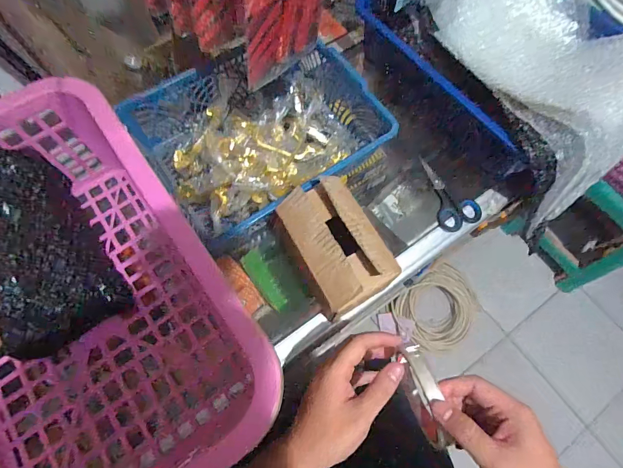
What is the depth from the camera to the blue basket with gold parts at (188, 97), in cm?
47.1
